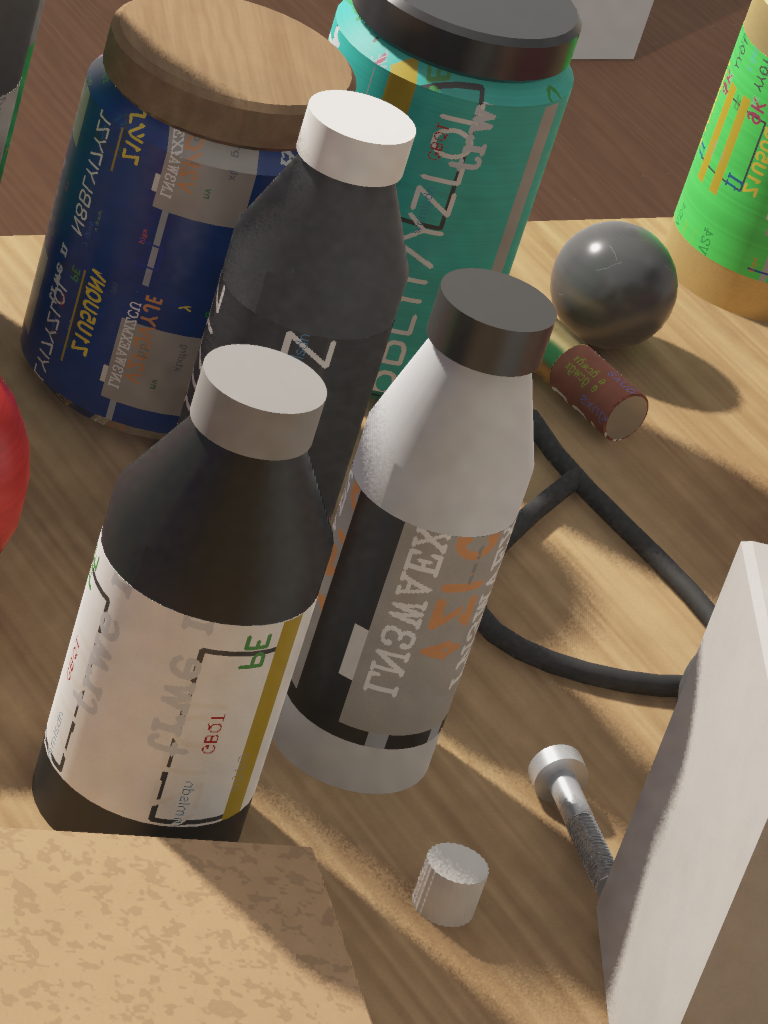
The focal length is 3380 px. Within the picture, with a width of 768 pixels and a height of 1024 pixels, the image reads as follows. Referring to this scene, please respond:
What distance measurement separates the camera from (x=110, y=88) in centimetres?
97.0

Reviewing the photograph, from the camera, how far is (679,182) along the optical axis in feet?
11.65

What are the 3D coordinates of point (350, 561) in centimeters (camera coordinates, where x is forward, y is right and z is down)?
(85.9, -0.9, 1.3)

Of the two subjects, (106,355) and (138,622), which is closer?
(138,622)

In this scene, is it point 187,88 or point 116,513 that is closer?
point 116,513

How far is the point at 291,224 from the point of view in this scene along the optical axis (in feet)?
2.99

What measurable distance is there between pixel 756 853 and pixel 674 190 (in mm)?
2827

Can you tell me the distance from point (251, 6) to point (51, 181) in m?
2.18

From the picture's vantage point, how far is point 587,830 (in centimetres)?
88.2

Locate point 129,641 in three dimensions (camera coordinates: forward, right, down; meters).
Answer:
(0.804, -0.060, 0.031)

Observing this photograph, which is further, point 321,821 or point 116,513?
point 321,821

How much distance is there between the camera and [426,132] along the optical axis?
1012 millimetres

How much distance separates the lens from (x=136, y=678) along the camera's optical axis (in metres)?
0.81

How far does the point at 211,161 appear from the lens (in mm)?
955

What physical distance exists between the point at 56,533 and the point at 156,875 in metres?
0.18

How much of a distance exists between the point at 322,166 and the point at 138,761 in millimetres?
181

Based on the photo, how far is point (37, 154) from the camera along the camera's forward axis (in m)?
3.20
